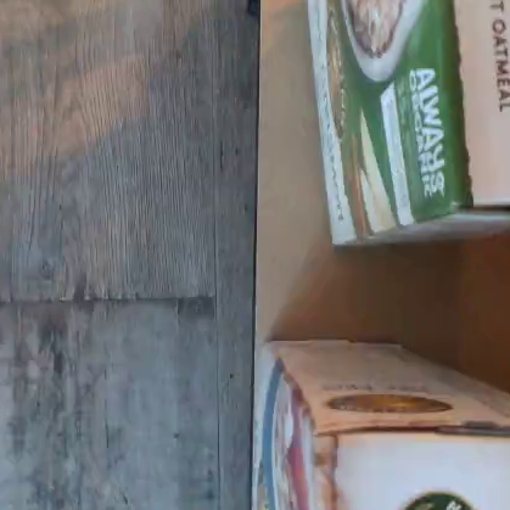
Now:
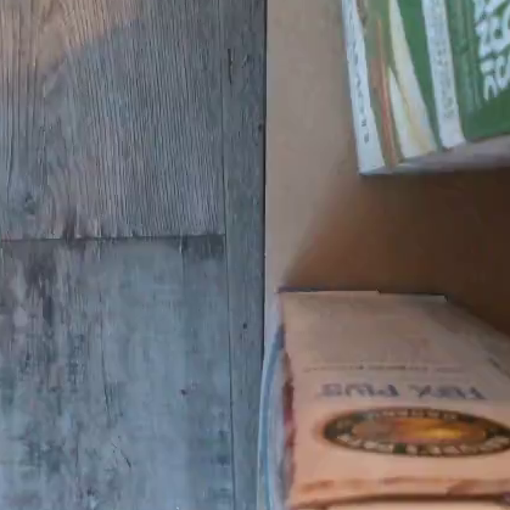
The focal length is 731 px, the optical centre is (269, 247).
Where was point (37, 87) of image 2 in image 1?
[56, 171]
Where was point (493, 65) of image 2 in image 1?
[429, 178]
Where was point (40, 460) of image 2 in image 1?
[46, 499]
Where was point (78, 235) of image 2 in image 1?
[87, 297]
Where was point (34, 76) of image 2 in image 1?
[55, 162]
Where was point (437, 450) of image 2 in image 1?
[400, 410]
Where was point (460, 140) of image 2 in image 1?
[411, 221]
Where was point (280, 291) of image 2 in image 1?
[269, 340]
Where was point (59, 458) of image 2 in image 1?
[63, 497]
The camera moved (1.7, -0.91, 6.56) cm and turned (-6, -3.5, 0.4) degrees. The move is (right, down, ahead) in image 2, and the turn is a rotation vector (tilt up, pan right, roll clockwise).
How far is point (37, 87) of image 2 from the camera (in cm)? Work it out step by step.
Match in image 1: (56, 171)
Lens distortion: small
With the camera's turn undone = (56, 171) rotated by (6, 3.5, -0.4) degrees = (100, 96)
Disparity in x = 100 - 37 = 63 px
Pixels from centre = 100 - 269 = -169 px
Depth = (focal length · move right - pixels from centre · move ahead) / disparity = (731 · 1.7 - (-169) · 6.56) / 63 = (1242.7 - (-1108.64)) / 63 = 2351.34 / 63 = 37.3 cm
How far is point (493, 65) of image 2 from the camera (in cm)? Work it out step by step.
Match in image 1: (429, 178)
Lens distortion: small
With the camera's turn undone = (429, 178) rotated by (6, 3.5, -0.4) degrees = (479, 97)
Disparity in y = 97 - 65 = 32 px
Pixels from centre = 97 - 247 = -150 px
Depth = (focal length · move down - pixels from centre · move ahead) / disparity = (731 · (-0.91) - (-150) · 6.56) / 32 = (-665.21 - (-984)) / 32 = 318.79 / 32 = 10.0 cm
